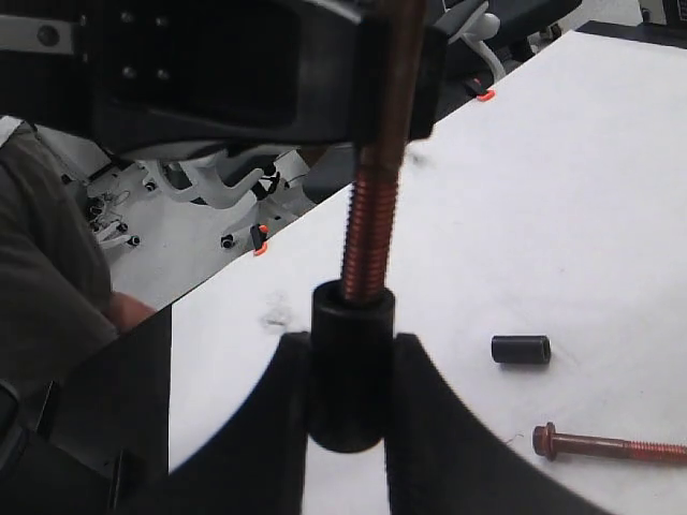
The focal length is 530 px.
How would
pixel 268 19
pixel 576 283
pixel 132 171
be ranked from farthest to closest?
pixel 132 171
pixel 576 283
pixel 268 19

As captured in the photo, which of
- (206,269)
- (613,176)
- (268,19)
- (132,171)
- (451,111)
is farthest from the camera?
(132,171)

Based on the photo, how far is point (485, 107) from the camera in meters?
0.596

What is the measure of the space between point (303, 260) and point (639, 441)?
0.351 m

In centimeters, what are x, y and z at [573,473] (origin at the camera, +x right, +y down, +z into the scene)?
(11.6, 12.2, 27.2)

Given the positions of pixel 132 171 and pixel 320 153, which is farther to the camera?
pixel 132 171

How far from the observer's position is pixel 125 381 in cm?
54.0

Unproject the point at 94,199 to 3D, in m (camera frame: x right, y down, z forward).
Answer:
(-1.292, -0.189, 2.708)

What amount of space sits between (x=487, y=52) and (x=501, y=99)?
0.720 meters

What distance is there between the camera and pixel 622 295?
334mm

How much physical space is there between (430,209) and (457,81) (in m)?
0.923

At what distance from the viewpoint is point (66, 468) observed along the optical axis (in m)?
0.385

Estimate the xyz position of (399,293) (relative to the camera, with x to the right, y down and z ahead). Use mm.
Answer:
(44, 48, 437)

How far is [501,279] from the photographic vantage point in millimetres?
394

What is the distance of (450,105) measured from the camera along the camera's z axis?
125.1 centimetres

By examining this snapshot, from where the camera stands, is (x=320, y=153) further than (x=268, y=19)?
Yes

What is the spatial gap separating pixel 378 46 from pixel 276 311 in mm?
439

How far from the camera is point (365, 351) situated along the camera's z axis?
10.6 centimetres

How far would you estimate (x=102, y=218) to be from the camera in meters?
2.600

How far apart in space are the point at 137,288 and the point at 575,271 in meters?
1.878

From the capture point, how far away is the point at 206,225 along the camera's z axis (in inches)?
83.22

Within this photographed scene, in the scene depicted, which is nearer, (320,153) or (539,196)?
(539,196)

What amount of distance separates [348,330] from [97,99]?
0.231ft
